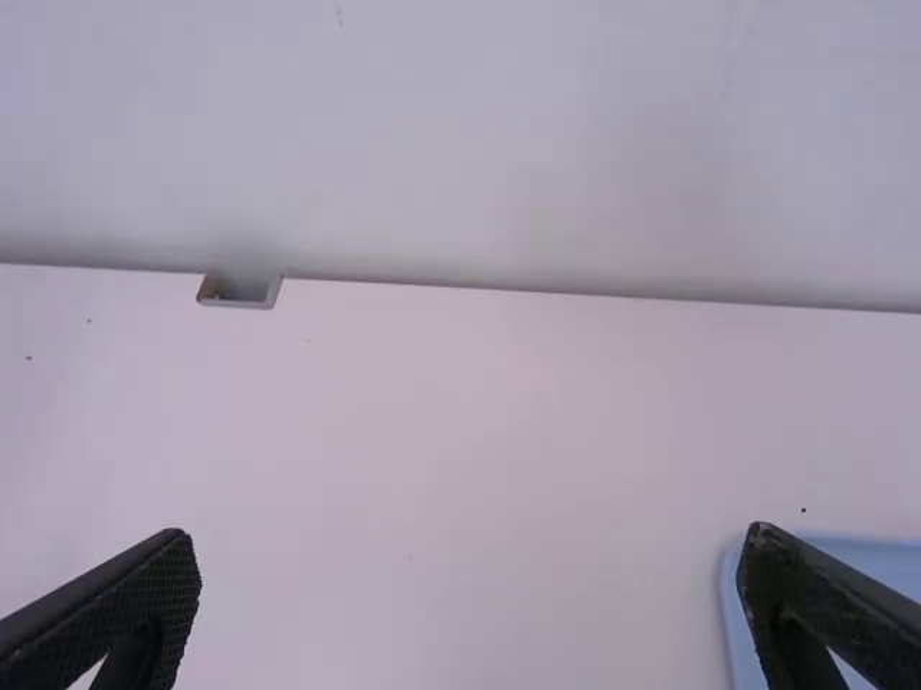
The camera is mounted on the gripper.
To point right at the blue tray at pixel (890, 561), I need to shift 25 centimetres to the right and 19 centimetres down.
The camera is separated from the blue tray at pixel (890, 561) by 33 centimetres.
